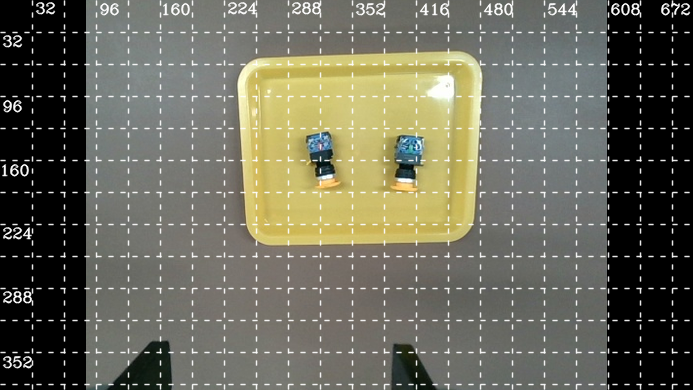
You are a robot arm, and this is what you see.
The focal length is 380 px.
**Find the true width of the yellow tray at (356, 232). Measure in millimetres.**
335 mm.

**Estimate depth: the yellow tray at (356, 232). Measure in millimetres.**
565 mm.

